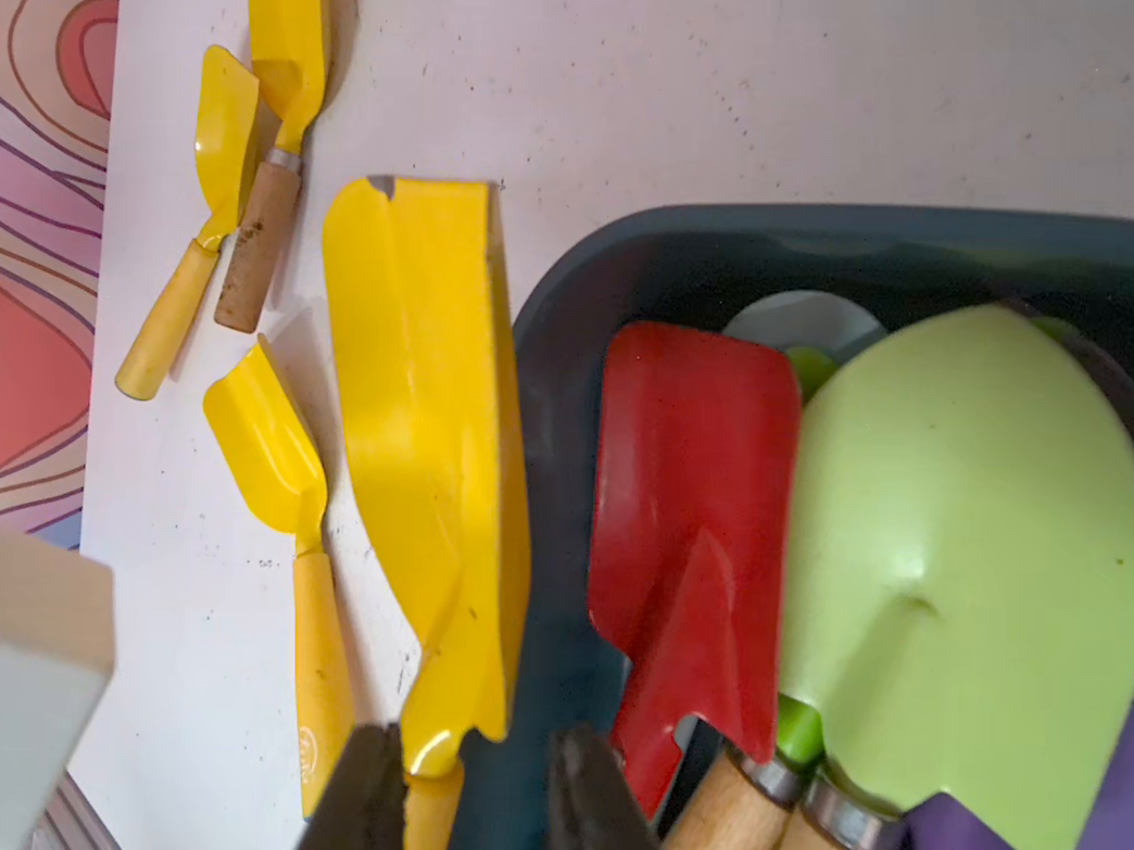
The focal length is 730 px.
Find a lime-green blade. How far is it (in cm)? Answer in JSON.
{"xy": [975, 537], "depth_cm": 14.4}
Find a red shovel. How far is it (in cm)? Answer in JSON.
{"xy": [701, 393], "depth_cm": 18.3}
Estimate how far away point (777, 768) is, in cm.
17.2
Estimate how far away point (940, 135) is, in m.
0.19
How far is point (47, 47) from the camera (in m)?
0.59
